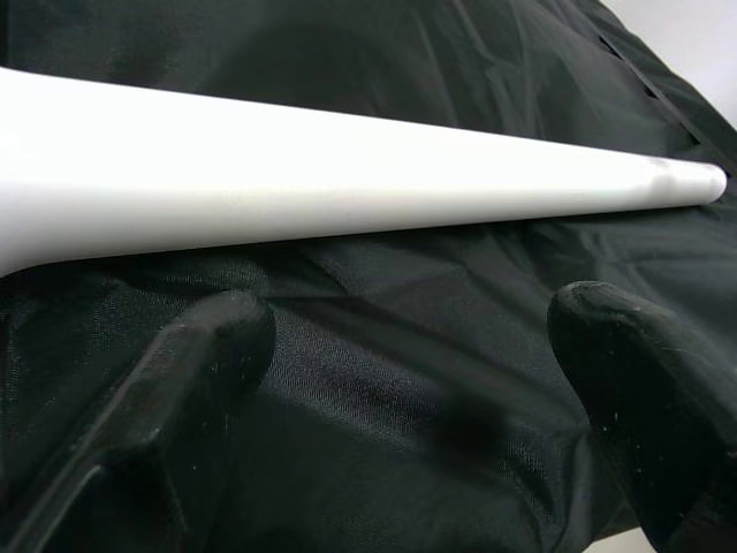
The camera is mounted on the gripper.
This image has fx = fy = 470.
Which object, the spot at 310,308 or the spot at 454,250, has more distance to the camera?
That would be the spot at 454,250.
Give me the direct distance from the spot at 310,308 to the spot at 144,218. Measure in m.
Roughly 0.046 m in a straight line.
Tell me the distance from the viewpoint to the spot at 422,353. Measure in m.
Around 0.125 m.
What is the depth value of the spot at 144,218? Measure in m.
Approximately 0.092 m.
i need the depth for the spot at 126,315
Measure in m.
Roughly 0.102 m from the viewpoint.
At what distance from the camera does the spot at 471,461 appear? Measure in m.
0.113 m from the camera.
How far does the camera sit from the spot at 96,327? Measure in m.
About 0.098 m from the camera.
